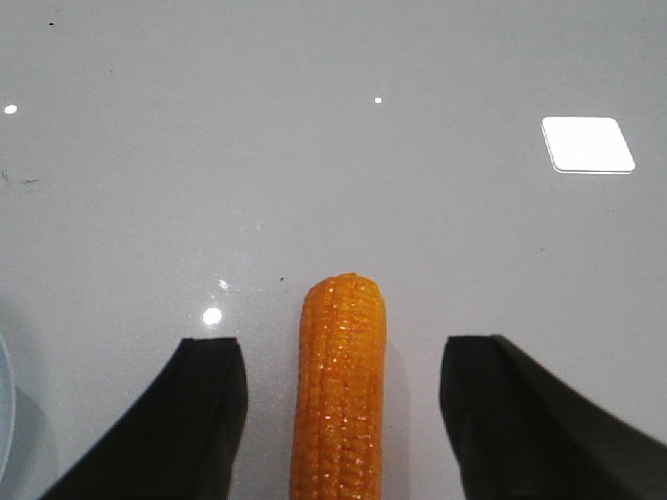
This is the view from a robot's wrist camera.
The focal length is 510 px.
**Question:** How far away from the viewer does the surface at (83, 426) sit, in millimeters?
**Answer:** 261

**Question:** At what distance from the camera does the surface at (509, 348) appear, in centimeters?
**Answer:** 10.3

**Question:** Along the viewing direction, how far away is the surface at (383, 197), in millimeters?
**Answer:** 357

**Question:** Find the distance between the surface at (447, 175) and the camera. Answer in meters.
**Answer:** 0.370

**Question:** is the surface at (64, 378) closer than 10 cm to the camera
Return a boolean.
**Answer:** false

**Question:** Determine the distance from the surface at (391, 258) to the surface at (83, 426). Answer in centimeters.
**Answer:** 19.3

